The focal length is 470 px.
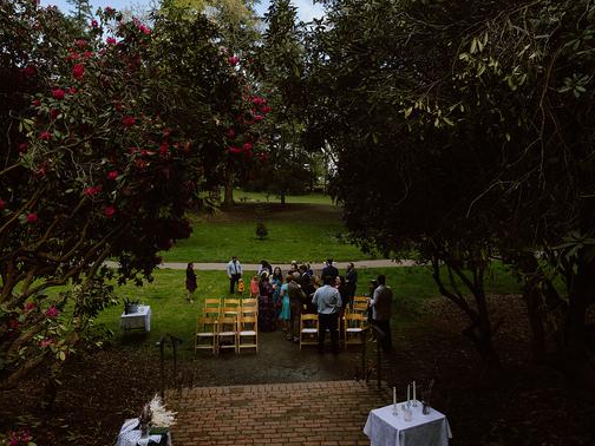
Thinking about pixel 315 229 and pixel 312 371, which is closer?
pixel 312 371

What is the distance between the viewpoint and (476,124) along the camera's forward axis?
17.7ft

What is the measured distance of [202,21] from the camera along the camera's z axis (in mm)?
6977

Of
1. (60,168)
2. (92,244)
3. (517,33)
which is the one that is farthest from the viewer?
(92,244)

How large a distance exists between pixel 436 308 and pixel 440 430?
9221 mm

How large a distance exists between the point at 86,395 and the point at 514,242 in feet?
24.5

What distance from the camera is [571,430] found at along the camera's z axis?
6.43 m

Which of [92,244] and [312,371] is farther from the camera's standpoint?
[312,371]

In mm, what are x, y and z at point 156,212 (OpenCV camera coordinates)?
(-2125, -157, 7079)

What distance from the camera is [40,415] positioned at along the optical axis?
746cm

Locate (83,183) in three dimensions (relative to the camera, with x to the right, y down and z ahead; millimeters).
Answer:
(-2685, -500, 5863)

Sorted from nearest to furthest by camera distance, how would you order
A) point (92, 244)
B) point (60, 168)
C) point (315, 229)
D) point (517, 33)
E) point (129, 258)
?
point (517, 33), point (60, 168), point (92, 244), point (129, 258), point (315, 229)

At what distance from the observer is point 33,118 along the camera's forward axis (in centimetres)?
604

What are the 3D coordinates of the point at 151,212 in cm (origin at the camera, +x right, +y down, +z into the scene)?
(-220, -16, 708)

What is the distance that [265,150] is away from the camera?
7.56m

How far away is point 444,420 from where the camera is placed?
569cm

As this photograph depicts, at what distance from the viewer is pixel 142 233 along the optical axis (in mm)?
7702

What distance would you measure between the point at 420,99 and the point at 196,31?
12.3 feet

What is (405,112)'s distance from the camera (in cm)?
499

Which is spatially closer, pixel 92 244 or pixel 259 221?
pixel 92 244

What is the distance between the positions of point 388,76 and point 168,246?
14.8 feet

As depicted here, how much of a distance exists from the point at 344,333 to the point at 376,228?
444 centimetres

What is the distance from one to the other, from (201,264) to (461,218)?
16.0 metres
